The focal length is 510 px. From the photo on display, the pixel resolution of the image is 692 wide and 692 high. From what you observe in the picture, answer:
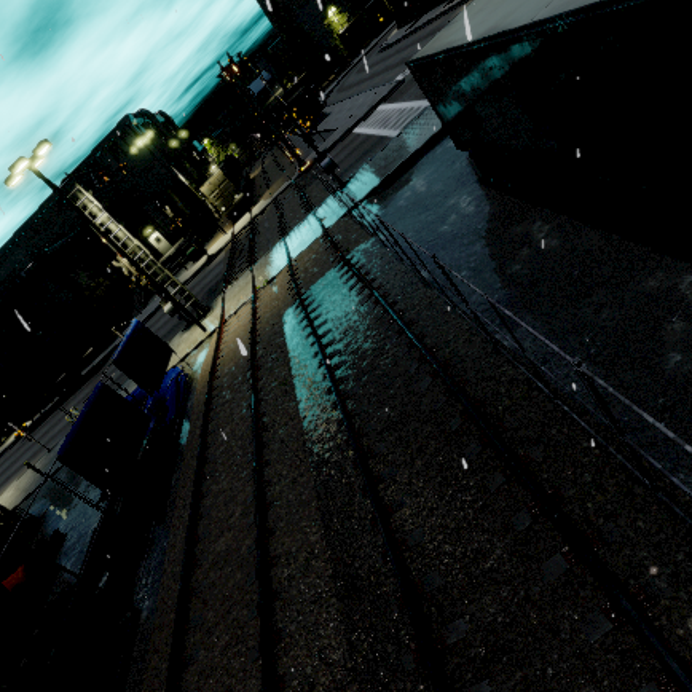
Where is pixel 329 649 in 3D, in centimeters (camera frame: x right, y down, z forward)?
(-24, 419, 665)

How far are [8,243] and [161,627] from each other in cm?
7772

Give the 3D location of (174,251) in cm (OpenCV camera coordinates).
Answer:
(-1809, -982, 5448)

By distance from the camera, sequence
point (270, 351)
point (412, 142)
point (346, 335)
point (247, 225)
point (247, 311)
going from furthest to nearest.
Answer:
point (247, 225) → point (412, 142) → point (247, 311) → point (270, 351) → point (346, 335)

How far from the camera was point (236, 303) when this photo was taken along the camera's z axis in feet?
81.9

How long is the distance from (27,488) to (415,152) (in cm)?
2645

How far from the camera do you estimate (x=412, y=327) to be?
11.6 m

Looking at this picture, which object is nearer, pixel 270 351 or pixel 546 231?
pixel 546 231

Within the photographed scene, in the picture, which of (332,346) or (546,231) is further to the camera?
(332,346)

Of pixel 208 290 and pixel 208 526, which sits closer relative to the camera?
pixel 208 526

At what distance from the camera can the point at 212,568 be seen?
32.1 feet

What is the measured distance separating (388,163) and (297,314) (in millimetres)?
10696

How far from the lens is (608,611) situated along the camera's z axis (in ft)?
15.6

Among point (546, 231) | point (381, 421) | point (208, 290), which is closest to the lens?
point (381, 421)

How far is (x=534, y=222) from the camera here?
12475 millimetres

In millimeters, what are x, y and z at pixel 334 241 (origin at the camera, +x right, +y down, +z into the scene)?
(-519, -4120, 20977)

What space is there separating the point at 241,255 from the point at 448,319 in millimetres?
25967

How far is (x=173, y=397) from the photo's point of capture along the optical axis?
65.5ft

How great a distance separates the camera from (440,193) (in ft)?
59.9

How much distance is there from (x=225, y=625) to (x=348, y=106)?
175ft

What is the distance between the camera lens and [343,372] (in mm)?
12250

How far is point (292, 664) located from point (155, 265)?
75.6 ft

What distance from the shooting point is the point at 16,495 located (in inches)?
1101
